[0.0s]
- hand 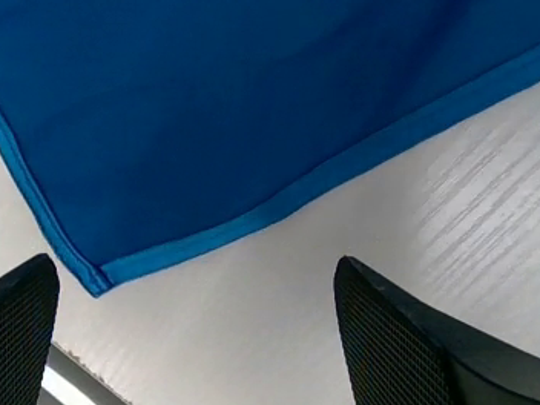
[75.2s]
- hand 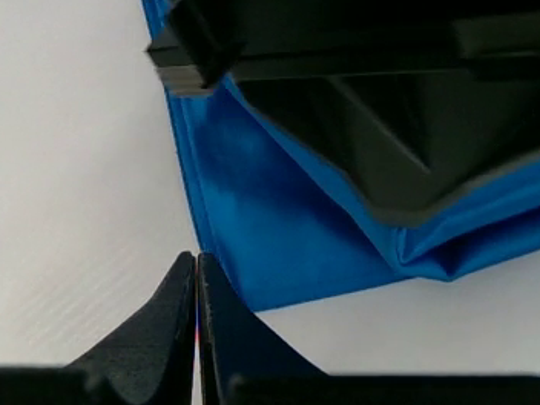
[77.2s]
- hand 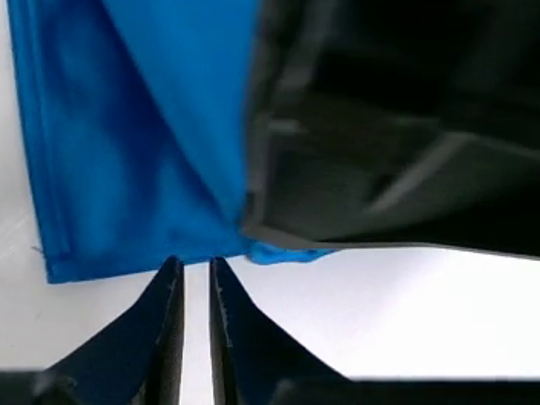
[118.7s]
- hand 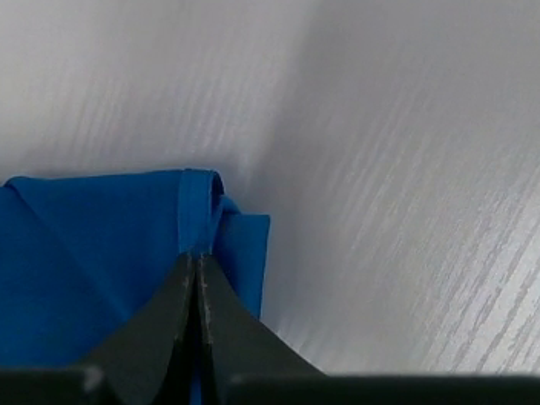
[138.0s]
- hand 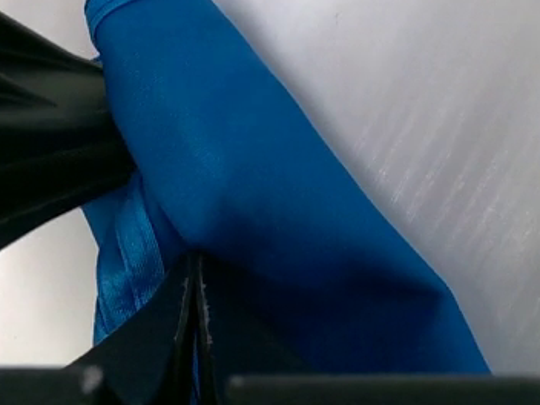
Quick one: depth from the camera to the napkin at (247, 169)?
125mm
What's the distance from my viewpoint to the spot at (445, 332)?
118mm
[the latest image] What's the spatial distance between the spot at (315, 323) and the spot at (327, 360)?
8mm
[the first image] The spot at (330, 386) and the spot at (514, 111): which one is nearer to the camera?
the spot at (514, 111)
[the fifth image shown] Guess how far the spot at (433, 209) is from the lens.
130mm
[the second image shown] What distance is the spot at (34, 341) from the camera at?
219mm
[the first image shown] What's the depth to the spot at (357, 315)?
139mm
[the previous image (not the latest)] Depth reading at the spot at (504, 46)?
161mm
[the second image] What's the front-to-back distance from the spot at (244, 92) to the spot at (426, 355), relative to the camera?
102mm
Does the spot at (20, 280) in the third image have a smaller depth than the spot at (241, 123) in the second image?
yep
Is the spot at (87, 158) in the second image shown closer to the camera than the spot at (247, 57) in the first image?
nope
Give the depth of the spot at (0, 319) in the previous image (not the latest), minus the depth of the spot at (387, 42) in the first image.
27mm
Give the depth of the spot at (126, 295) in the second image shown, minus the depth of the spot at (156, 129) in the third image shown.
38mm
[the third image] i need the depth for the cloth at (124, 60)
184mm
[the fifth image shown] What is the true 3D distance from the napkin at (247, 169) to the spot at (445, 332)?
50mm
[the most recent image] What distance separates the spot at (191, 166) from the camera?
128mm
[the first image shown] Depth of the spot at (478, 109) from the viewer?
168mm
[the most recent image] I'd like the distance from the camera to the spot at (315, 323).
127mm
